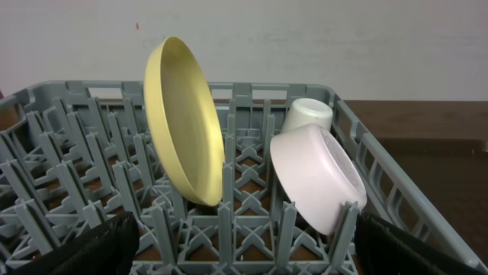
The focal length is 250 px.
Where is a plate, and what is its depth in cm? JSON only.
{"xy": [183, 121], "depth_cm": 29.3}
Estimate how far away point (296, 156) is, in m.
0.227
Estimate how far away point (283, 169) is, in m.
0.227
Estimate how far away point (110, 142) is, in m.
0.412
